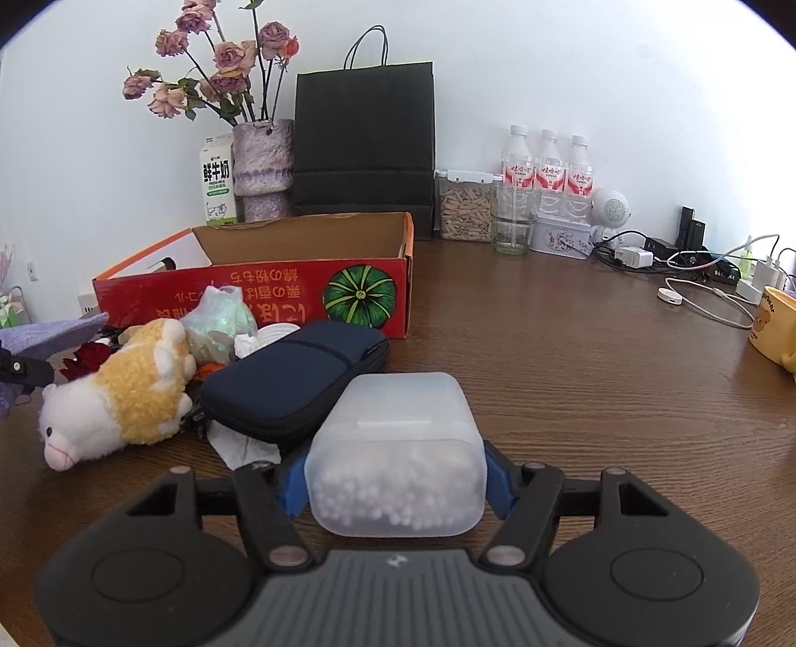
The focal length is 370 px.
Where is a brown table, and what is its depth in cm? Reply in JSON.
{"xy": [572, 359], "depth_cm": 28.5}
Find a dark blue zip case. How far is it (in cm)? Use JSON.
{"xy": [294, 378], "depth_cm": 19.5}
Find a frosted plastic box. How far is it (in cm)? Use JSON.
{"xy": [398, 448], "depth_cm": 10.7}
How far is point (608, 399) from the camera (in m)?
0.238
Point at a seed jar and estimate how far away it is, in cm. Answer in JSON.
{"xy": [465, 207], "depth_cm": 59.2}
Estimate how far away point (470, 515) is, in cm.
10.5
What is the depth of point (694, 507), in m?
0.149
